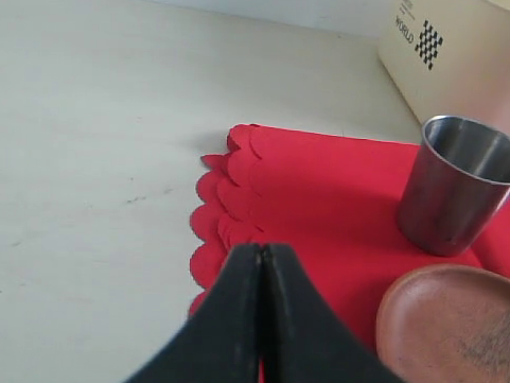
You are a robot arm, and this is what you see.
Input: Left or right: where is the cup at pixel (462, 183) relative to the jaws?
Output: right
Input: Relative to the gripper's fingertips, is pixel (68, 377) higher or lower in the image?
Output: lower
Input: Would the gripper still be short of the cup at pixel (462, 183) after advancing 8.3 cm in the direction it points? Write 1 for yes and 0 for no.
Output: 1
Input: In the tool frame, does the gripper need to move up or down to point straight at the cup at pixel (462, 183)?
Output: down
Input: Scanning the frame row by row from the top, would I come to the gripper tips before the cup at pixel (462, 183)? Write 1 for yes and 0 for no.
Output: 0
